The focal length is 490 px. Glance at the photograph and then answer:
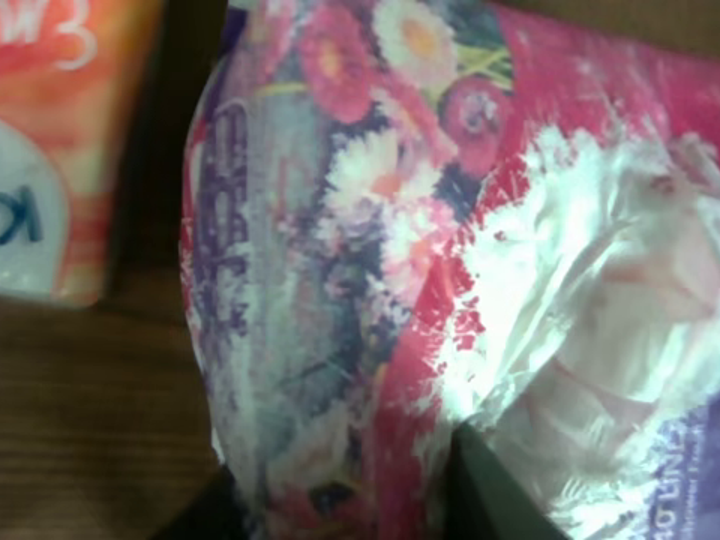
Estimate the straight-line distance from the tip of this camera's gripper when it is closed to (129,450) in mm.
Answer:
47

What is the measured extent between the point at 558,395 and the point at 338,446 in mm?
40

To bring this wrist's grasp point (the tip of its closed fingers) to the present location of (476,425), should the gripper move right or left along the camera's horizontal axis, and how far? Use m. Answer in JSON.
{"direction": "right", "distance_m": 0.018}

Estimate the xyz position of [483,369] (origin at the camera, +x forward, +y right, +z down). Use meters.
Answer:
(0.071, 0.018, 0.014)

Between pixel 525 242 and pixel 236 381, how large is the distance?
1.79 inches

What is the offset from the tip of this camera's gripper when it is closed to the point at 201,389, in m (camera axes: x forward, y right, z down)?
(0.010, -0.034, -0.009)

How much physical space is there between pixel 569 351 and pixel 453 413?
1.00 inches

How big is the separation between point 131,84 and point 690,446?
115mm

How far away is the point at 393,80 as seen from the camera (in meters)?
0.063

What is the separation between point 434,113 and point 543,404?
50 millimetres

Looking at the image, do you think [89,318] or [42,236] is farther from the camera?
[89,318]

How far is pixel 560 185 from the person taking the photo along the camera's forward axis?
0.245ft

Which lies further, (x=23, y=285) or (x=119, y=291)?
(x=119, y=291)

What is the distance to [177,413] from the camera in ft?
0.338

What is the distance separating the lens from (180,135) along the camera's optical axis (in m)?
0.105

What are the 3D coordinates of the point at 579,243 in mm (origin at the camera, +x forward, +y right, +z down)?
(79, 36, -4)

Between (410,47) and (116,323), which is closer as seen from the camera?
(410,47)

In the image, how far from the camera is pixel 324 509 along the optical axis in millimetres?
62

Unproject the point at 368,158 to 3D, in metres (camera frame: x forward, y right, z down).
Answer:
(0.061, 0.001, -0.014)

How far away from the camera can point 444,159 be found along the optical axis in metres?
0.066

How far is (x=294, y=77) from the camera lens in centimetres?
5.9

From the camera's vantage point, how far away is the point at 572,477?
0.079 metres

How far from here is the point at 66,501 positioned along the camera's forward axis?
0.094 meters

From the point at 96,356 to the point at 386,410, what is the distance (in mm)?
66
